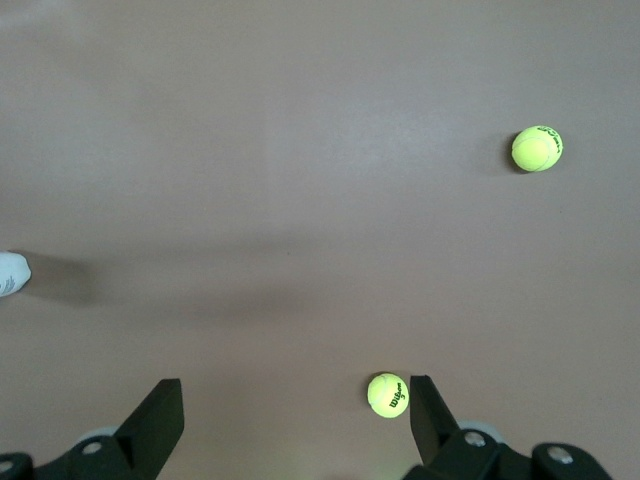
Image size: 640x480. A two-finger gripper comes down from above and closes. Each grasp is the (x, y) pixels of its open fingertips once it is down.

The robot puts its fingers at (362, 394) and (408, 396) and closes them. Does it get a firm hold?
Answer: Yes

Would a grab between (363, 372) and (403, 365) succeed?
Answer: No

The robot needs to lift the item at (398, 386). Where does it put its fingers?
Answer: [[362, 398], [411, 386]]

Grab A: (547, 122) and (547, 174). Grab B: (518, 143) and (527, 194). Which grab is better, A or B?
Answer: A

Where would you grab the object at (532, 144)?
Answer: [[531, 121], [535, 178]]

